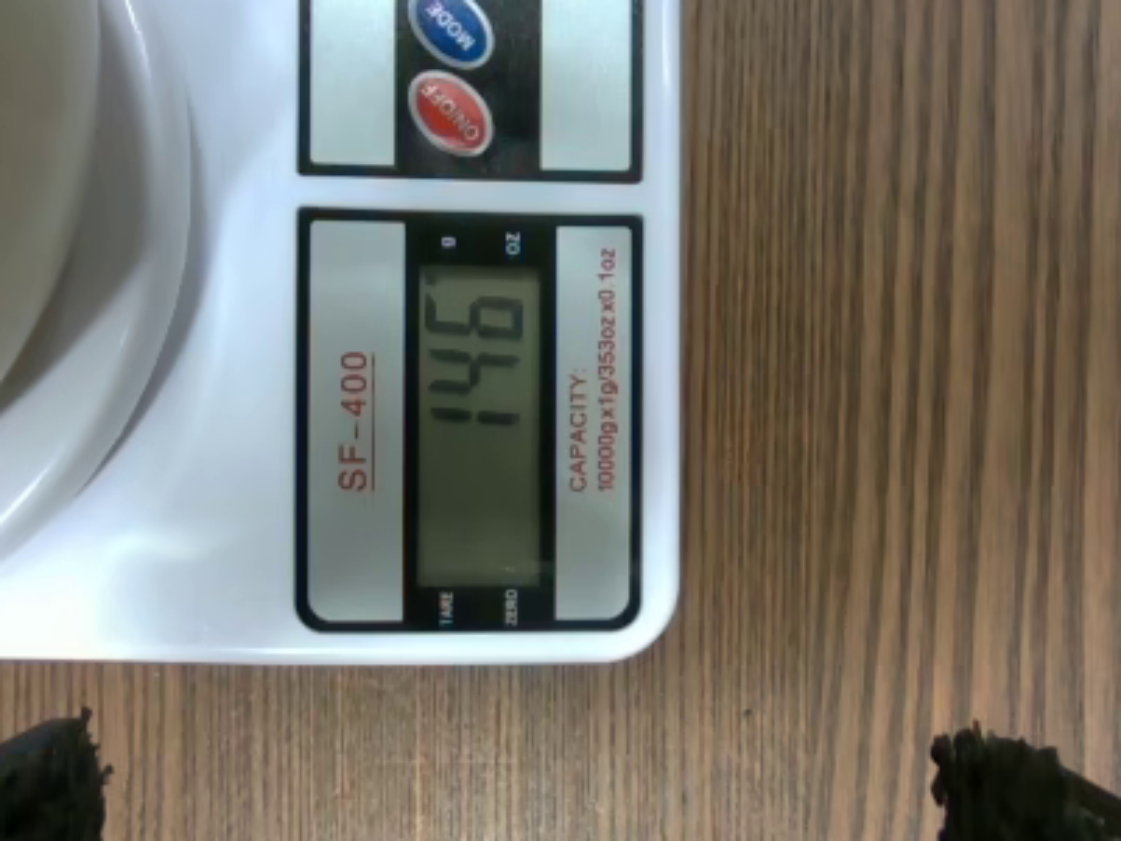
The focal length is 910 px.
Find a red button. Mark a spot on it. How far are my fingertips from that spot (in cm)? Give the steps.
Where the fingertips would meet: pixel (537, 776), depth ≈ 9.5 cm
Red button: pixel (451, 115), depth ≈ 14.7 cm
Ahead = object depth - fingertip depth = 14.7 - 9.5 = 5.2 cm
Right of the fingertips ≈ -1.4 cm
Down from the fingertips ≈ -8.9 cm
Total distance = sqrt(ahead^2 + right^2 + down^2) = sqrt(5.2^2 + (-1.4)^2 + (-8.9)^2) = 10.4 cm
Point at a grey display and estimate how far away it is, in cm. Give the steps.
Position in the image: (476, 311)
Opposite edges: (478, 269), (478, 585)
Size in pixels = 585 - 269 = 316 px
Physical size ≈ 5.1 cm
Depth = focal length * physical size / size in pixels = 910 * 5.1 / 316 = 14.7 cm
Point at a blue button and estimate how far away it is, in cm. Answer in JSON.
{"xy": [451, 29], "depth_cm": 14.8}
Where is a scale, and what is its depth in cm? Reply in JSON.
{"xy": [314, 456], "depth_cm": 14.6}
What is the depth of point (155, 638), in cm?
14.6
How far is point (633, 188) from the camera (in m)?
0.149
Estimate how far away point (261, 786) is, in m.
0.169
